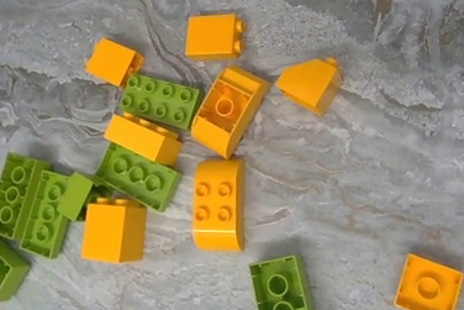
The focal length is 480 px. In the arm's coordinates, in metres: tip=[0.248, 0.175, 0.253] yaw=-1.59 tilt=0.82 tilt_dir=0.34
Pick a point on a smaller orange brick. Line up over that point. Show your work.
Smaller orange brick: at (428, 290)
Where the gripper would land: (366, 258)
Error right in the picture ≈ 0.034 m
Error up in the picture ≈ -0.018 m
Picture right, in the arm's axes = (cos(yaw), sin(yaw)) = (cos(-1.59), sin(-1.59)) = (-0.019, -1.000)
Picture up, in the arm's axes = (-sin(yaw), cos(yaw)) = (1.000, -0.019)
Move = error right · picture right + error up · picture up = 0.034 · (-0.019, -1.000) + (-0.018) · (1.000, -0.019) = (-0.019, -0.034) m
Target = tip + move = (0.248, 0.175) + (-0.019, -0.034) = (0.229, 0.141) m
Distance to move = √((-0.019)² + (-0.034)²) = 0.039 m
Lined up before moving (within 0.02 m)? 0.039 ≥ 0.02, so no
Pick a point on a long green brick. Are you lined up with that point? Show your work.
Long green brick: at (130, 173)
Where the gripper would land: (366, 258)
Error right in the picture ≈ -0.165 m
Error up in the picture ≈ 0.064 m
Picture right, in the arm's axes = (cos(yaw), sin(yaw)) = (cos(-1.59), sin(-1.59)) = (-0.019, -1.000)
Picture up, in the arm's axes = (-sin(yaw), cos(yaw)) = (1.000, -0.019)
Move = error right · picture right + error up · picture up = -0.165 · (-0.019, -1.000) + 0.064 · (1.000, -0.019) = (0.067, 0.164) m
Target = tip + move = (0.248, 0.175) + (0.067, 0.164) = (0.315, 0.339) m
Distance to move = √(0.067² + 0.164²) = 0.177 m
Lined up (within 0.02 m)? 0.177 ≥ 0.02, so no
